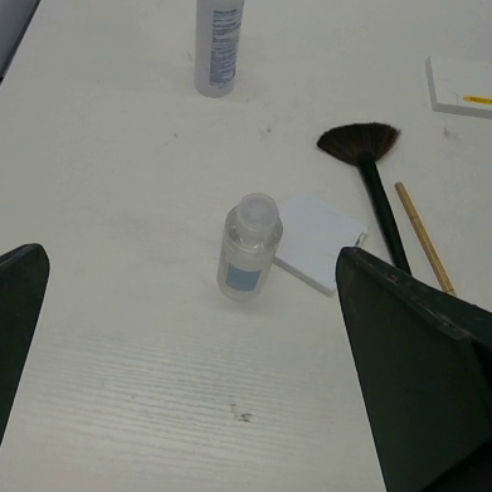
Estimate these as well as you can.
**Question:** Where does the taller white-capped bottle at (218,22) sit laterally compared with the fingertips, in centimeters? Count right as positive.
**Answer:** +1

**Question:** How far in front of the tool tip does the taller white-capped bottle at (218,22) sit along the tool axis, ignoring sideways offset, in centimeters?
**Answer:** 32

